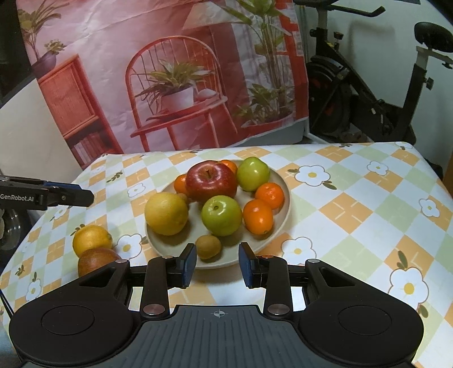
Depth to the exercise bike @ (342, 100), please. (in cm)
approximately 91.9 cm
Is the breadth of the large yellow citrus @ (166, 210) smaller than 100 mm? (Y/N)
Y
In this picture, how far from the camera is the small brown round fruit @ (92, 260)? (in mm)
approximately 203 mm
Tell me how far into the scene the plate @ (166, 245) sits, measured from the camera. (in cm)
approximately 26.5 cm
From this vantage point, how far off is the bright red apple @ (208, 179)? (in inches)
approximately 10.7 in
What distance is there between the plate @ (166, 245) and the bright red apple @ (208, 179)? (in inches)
approximately 4.0 in
